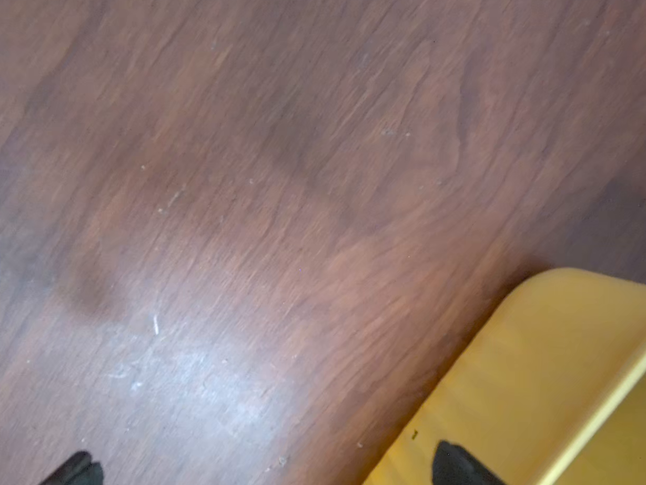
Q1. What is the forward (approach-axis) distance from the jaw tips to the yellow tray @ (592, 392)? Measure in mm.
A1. Only counting the approach direction, the yellow tray @ (592, 392) is forward of the fingertip plane by 35 mm.

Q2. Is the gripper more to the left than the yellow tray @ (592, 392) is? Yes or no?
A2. yes

